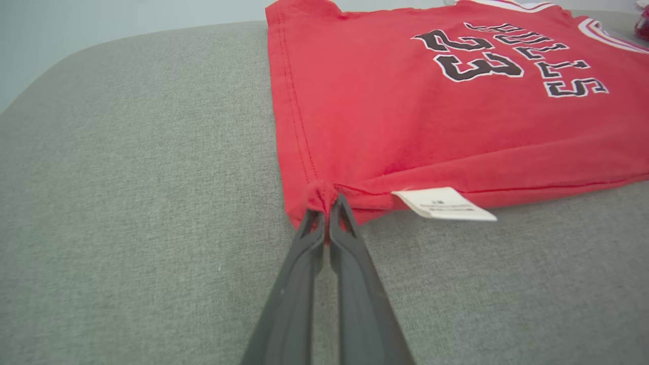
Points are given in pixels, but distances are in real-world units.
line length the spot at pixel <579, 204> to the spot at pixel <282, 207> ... 6.8 in
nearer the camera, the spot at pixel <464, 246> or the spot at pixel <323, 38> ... The spot at pixel <464, 246>
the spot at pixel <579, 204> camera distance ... 5.5 in
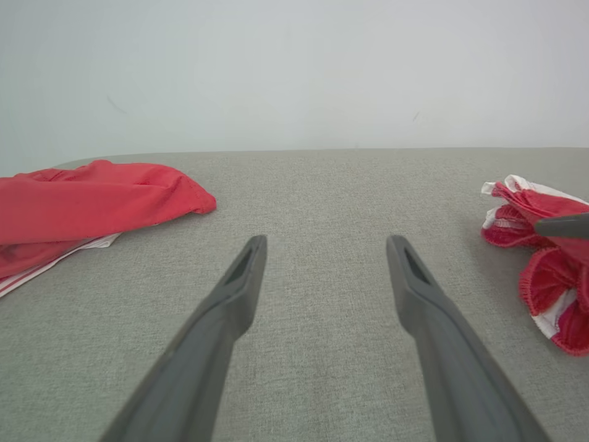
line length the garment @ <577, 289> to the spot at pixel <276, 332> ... 8.9 in
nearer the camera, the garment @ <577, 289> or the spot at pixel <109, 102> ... The garment @ <577, 289>
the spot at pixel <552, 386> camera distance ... 7.6 in
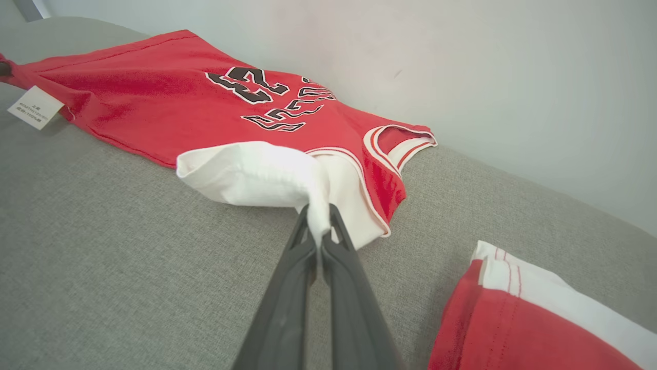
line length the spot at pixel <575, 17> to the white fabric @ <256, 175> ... 15.3 in
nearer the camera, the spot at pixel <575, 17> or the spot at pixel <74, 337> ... The spot at pixel <74, 337>
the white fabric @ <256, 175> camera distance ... 5.0 in
